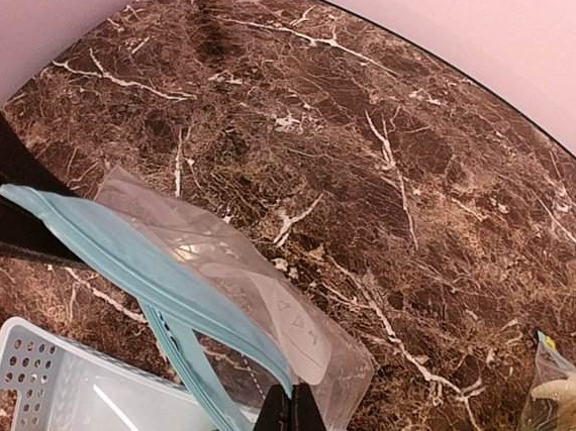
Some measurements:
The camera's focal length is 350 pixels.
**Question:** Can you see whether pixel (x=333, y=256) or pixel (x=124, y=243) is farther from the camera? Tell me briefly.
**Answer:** Probably pixel (x=333, y=256).

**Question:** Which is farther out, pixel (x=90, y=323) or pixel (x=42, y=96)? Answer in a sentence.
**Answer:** Pixel (x=42, y=96) lies farther out.

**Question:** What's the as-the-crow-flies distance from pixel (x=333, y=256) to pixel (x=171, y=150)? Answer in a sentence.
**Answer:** The distance is about 0.204 metres.

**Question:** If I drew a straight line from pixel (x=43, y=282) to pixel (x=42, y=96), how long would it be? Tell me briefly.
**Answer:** About 0.285 metres, straight-line.

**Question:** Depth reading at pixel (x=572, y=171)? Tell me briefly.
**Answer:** Approximately 0.368 metres.

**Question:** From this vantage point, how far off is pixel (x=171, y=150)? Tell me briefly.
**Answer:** Looks like 0.357 metres.

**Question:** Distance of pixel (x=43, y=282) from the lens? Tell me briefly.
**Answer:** Around 0.292 metres.

